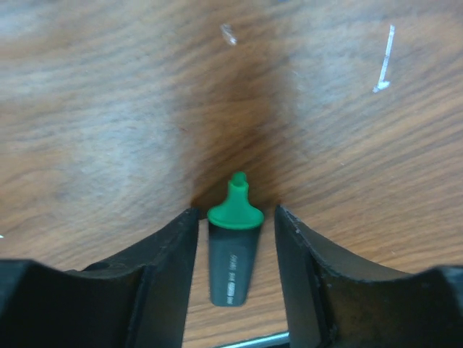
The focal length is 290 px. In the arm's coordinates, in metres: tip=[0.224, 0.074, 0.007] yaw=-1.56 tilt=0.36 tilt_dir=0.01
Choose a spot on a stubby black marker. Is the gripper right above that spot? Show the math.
Stubby black marker: pixel (235, 221)
Where the gripper would land: (234, 212)
Error right in the picture ≈ 0.000 m
Error up in the picture ≈ 0.000 m
Picture right, in the arm's axes = (cos(yaw), sin(yaw)) = (cos(-1.56), sin(-1.56)) = (0.011, -1.000)
Picture up, in the arm's axes = (-sin(yaw), cos(yaw)) = (1.000, 0.011)
Move = error right · picture right + error up · picture up = 0.000 · (0.011, -1.000) + 0.000 · (1.000, 0.011) = (0.000, 0.000) m
Target = tip + move = (0.224, 0.074) + (0.000, 0.000) = (0.224, 0.074) m
Length of the move = √(0.000² + 0.000²) = 0.000 m
Lined up (within 0.02 m)? 0.000 < 0.02, so yes
